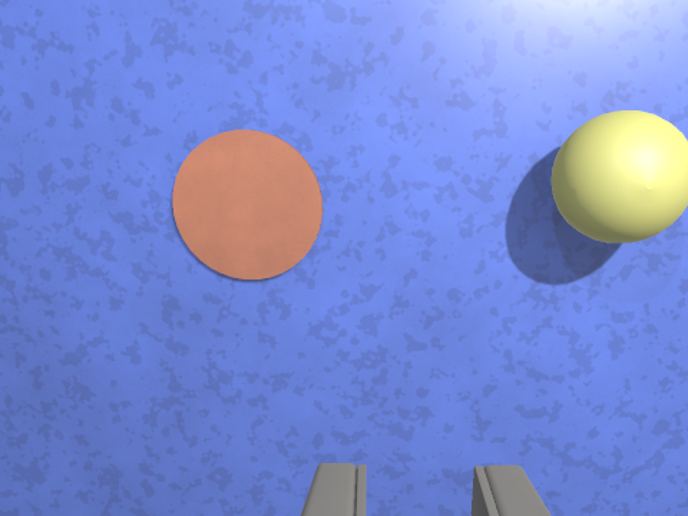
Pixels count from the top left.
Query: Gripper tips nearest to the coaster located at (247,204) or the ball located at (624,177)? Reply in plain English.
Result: Relative to the fingertips, the closer of the coaster located at (247,204) and the ball located at (624,177) is the ball.
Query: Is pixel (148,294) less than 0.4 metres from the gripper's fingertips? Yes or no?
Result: yes
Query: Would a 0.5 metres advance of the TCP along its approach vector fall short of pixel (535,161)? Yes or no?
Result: no
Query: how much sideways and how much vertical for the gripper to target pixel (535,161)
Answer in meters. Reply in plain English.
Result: Lining the jaws up with pixel (535,161) requires a translation of 0.08 metres right and 0.04 metres up.
